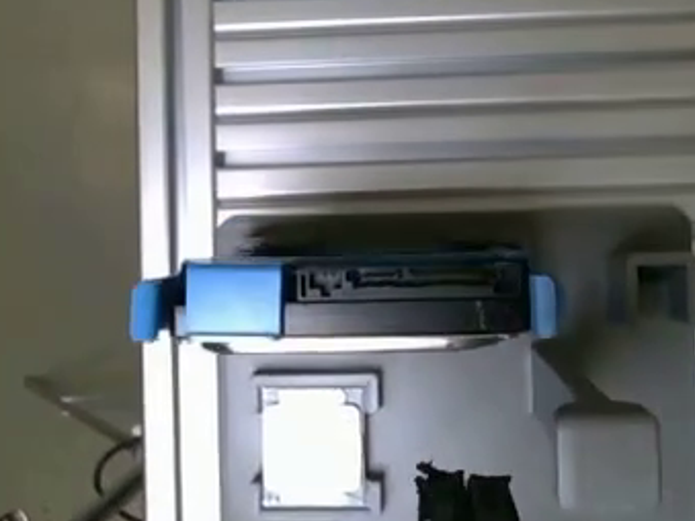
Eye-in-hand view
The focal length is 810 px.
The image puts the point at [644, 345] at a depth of 36.0 cm.
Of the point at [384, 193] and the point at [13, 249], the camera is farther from the point at [13, 249].
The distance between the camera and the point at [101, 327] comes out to 126.9 cm.
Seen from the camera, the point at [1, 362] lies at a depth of 129.2 cm.
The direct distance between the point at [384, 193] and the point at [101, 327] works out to 98.6 cm.
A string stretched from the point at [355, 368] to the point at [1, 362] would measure 107.4 cm.
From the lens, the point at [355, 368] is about 36.9 cm away.
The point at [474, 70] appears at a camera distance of 36.8 cm.
